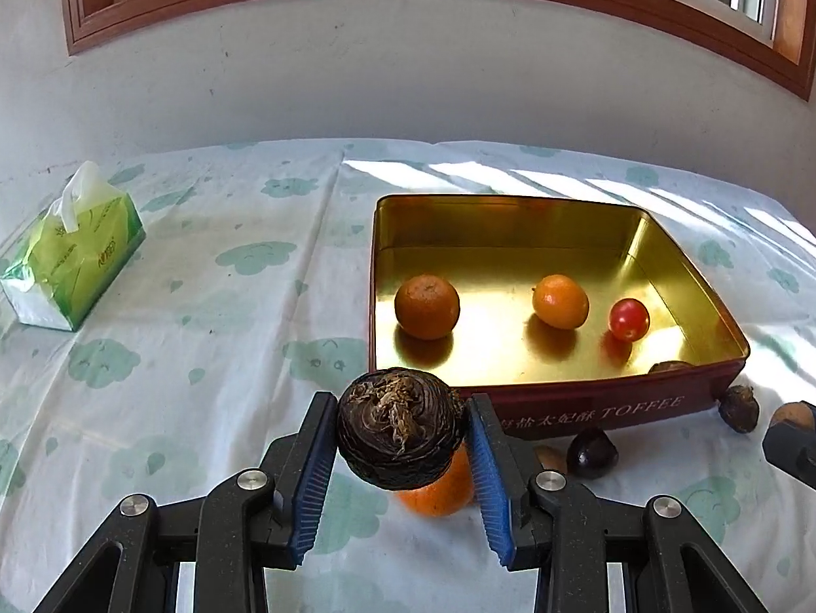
I'm curious how wide the orange near (424, 302) is.
Answer: It measures about 3.9 cm.
Checking: how far is the red tomato near (628, 317) from the orange near (424, 302)?
Answer: My estimate is 13.9 cm.
camera to the red tomato distance pls
Answer: 23.8 cm or so.
How far away does the dark fruit near (592, 454) sit from the point where this was shot?
Answer: Close to 17.3 cm.
